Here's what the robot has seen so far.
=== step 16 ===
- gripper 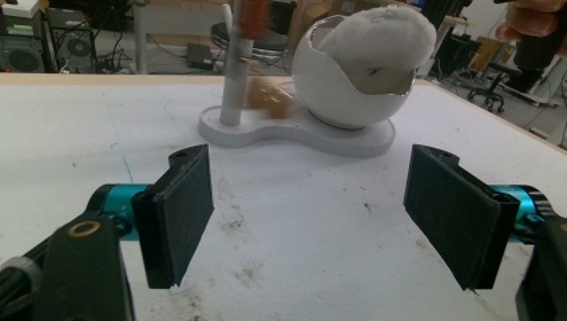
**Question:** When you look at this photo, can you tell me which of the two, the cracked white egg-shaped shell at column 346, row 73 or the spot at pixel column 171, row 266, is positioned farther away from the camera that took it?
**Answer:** The cracked white egg-shaped shell at column 346, row 73

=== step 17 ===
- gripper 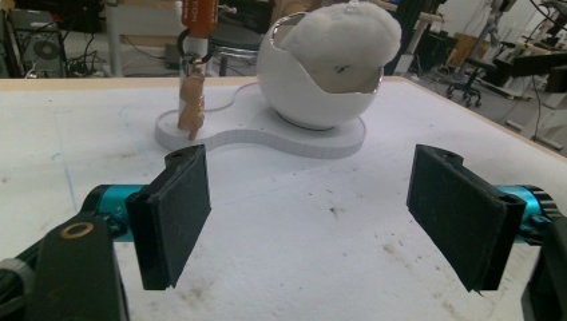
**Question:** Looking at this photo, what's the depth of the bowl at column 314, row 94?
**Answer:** Approximately 27.3 cm

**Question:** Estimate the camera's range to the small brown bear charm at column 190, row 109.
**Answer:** Approximately 25.8 cm

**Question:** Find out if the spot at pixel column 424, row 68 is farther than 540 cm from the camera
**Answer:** No

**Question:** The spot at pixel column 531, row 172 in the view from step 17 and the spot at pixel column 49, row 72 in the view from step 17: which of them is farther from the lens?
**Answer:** The spot at pixel column 49, row 72 in the view from step 17

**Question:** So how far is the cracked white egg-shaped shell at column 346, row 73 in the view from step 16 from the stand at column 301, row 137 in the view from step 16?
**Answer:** Approximately 7.9 cm

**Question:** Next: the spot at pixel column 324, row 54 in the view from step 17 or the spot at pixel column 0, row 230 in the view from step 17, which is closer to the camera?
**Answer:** The spot at pixel column 0, row 230 in the view from step 17

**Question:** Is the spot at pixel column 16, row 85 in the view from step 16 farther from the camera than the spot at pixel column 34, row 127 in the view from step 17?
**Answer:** Yes

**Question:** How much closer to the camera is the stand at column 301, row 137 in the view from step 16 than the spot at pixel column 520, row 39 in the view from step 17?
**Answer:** 304.9 cm

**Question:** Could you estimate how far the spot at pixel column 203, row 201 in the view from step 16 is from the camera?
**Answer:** Approximately 9.3 cm

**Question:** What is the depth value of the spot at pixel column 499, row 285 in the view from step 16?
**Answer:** Approximately 21.6 cm

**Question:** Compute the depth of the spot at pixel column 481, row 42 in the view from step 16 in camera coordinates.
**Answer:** Approximately 356.0 cm

